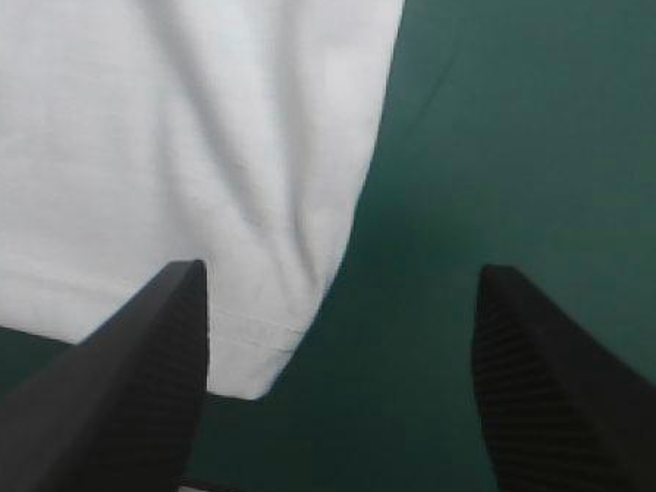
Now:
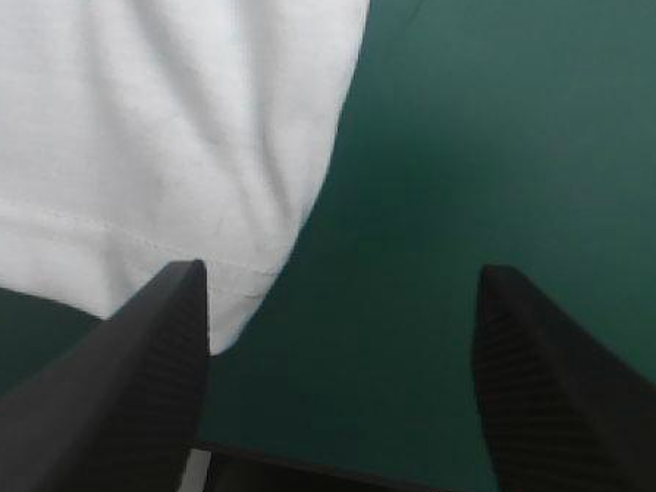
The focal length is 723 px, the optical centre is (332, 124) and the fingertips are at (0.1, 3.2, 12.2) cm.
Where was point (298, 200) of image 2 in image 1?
[323, 271]
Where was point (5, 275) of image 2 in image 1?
[80, 334]
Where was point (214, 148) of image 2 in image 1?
[256, 229]
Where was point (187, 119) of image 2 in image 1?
[235, 206]
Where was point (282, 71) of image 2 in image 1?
[312, 168]
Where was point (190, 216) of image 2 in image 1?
[235, 284]
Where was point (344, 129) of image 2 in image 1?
[360, 214]
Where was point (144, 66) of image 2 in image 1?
[204, 165]
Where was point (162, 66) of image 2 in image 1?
[217, 165]
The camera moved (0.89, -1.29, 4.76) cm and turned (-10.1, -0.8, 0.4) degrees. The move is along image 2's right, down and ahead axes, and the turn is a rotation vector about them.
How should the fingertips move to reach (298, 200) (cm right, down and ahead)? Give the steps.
Match in image 1: (323, 271)
Lens distortion: small
Without the rotation = (323, 271) rotated by (10.1, 0.8, -0.4) degrees = (334, 142)
Shift in y = 142 - 200 = -58 px
Pixels from centre = 142 - 124 = 18 px
Depth = (focal length * move down - pixels from centre * move ahead) / shift = (723 * (-1.29) - 18 * 4.76) / (-58) = (-932.67 - 85.68) / (-58) = -1018.35 / (-58) = 17.6 cm
Right of the camera = (x - centre x) * depth / focal length = (298 - 332) * 17.6 / 723 = -0.8 cm
Down from the camera = (y - centre y) * depth / focal length = (200 - 124) * 17.6 / 723 = 1.9 cm
Offset = (right, down, depth) - fingertips = (-0.8, 1.9, 17.6) - (0.1, 3.2, 12.2) = (-0.9, -1.3, 5.4) cm
Between the fingers? no
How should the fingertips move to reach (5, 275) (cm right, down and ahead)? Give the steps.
Match in image 1: (80, 334)
Lens distortion: small
Without the rotation = (80, 334) rotated by (10.1, 0.8, -0.4) degrees = (101, 202)
Shift in x = 101 - 5 = 96 px
Pixels from centre = 101 - 332 = -231 px
Depth = (focal length * move right - pixels from centre * move ahead) / shift = (723 * 0.89 - (-231) * 4.76) / 96 = (643.47 - (-1099.56)) / 96 = 1743.03 / 96 = 18.2 cm
Right of the camera = (x - centre x) * depth / focal length = (5 - 332) * 18.2 / 723 = -8.2 cm
Down from the camera = (y - centre y) * depth / focal length = (275 - 124) * 18.2 / 723 = 3.8 cm
Offset = (right, down, depth) - fingertips = (-8.2, 3.8, 18.2) - (0.1, 3.2, 12.2) = (-8.3, 0.6, 6.0) cm
Between the fingers? no
